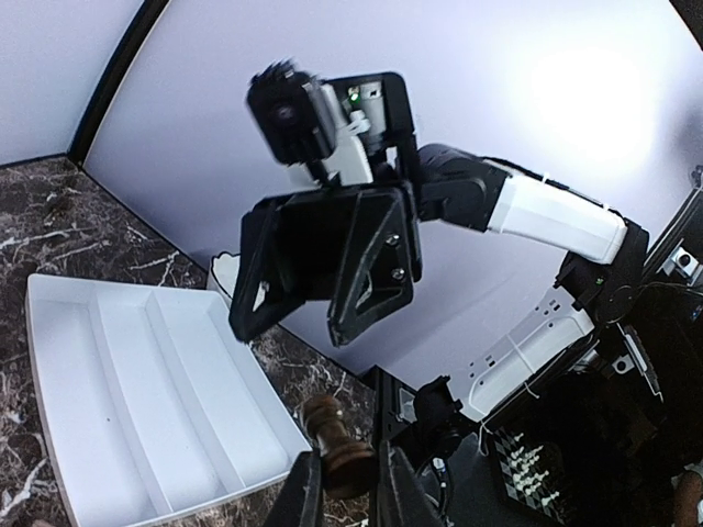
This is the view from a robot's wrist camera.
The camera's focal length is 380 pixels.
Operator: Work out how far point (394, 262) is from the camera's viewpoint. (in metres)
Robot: ~0.205 metres.
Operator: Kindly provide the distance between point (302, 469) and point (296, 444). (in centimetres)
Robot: ~35.4 centimetres.
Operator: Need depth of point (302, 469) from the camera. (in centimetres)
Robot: ~8.0 centimetres.
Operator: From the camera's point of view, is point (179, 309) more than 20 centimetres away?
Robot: Yes.
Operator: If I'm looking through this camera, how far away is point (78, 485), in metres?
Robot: ~0.218 metres.
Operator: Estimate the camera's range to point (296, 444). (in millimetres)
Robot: ~395 millimetres.
